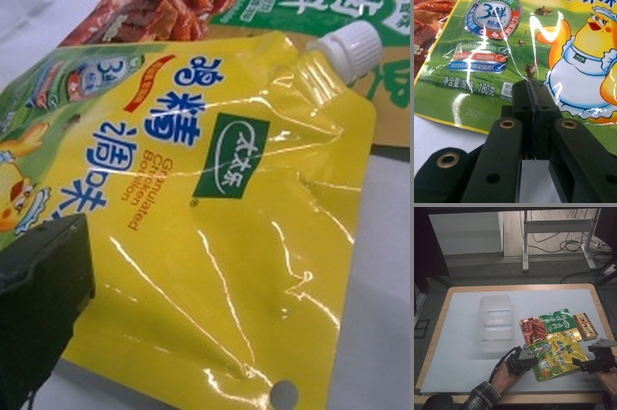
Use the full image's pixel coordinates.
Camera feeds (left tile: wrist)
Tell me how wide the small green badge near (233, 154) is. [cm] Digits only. 1.8
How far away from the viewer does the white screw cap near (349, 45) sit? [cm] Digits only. 14.9
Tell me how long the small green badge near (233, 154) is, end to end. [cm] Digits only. 3.1
